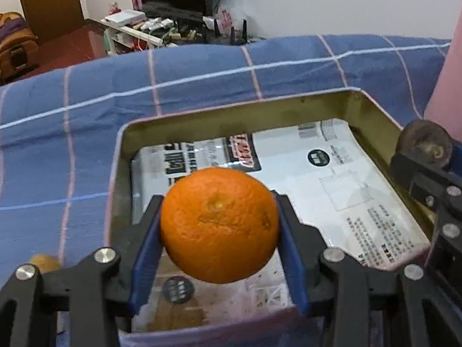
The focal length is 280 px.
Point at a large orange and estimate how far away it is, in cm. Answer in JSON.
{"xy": [218, 224], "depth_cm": 8.7}
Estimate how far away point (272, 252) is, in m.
0.094
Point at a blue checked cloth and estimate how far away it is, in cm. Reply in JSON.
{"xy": [6, 177], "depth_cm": 21.5}
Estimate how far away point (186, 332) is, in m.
0.088
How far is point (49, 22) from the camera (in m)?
3.296
